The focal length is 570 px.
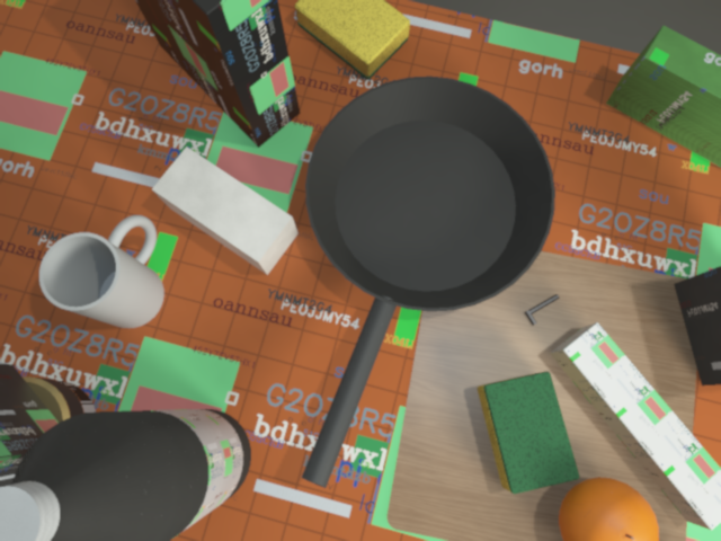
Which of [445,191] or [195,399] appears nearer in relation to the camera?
[195,399]

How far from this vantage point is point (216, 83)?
0.540 metres

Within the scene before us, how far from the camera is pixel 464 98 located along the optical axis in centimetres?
58.4

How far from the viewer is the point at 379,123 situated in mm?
600

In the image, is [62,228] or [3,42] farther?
[3,42]

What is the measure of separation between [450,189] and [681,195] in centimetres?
24.2

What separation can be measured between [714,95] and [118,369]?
0.618 metres

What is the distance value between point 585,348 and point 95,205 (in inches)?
19.84

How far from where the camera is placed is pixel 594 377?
1.686 feet

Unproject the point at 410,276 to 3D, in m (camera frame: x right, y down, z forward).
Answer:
(0.050, 0.006, 0.570)

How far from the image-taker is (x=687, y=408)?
545mm

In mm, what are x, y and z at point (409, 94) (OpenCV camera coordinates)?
(50, -181, 586)

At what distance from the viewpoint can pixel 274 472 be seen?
0.532 metres

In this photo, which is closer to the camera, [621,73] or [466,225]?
[466,225]

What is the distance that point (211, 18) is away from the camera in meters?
0.405

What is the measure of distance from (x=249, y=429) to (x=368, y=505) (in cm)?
13.1

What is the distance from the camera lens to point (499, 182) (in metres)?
0.593
